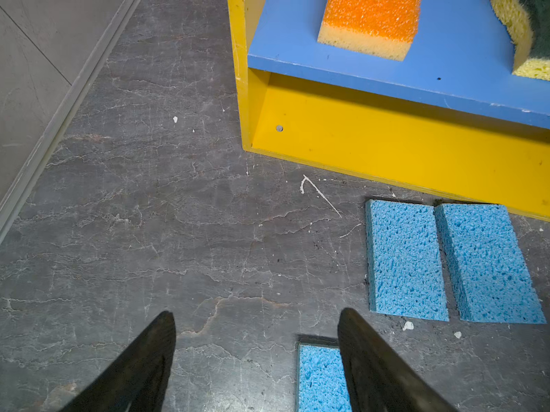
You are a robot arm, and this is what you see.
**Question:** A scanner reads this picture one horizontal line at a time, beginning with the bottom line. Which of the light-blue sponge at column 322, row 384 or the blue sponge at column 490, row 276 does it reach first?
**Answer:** The light-blue sponge

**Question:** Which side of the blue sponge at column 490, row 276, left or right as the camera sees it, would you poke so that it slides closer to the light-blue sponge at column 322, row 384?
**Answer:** Right

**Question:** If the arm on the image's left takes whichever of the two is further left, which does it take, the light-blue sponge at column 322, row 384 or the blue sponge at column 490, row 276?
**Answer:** The light-blue sponge

